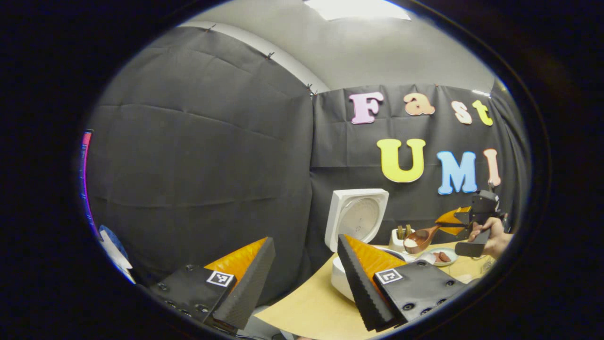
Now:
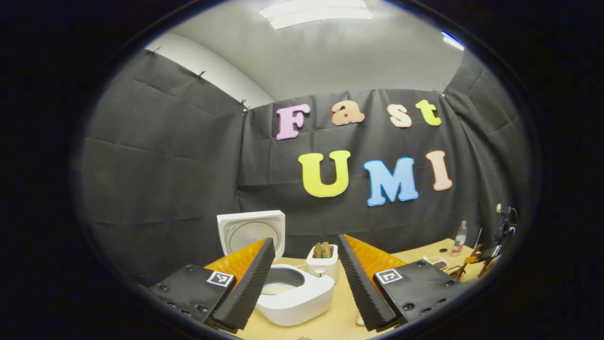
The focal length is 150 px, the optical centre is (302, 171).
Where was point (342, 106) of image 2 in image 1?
[413, 98]
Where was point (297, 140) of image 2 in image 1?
[373, 126]
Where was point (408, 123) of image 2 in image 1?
[469, 121]
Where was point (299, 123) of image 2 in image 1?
[374, 110]
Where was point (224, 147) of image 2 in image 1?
[299, 127]
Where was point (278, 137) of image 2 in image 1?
[354, 121]
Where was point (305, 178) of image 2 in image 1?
[383, 163]
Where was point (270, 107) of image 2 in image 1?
[340, 93]
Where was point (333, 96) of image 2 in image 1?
[402, 88]
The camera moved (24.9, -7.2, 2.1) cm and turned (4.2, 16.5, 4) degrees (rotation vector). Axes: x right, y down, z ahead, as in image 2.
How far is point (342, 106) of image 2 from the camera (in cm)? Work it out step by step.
Match in image 1: (413, 98)
Lens distortion: too large to triangulate
Depth by eye ~ 107.2 cm
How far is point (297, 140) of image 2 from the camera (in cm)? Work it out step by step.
Match in image 1: (373, 126)
Lens distortion: too large to triangulate
Depth by eye ~ 110.3 cm
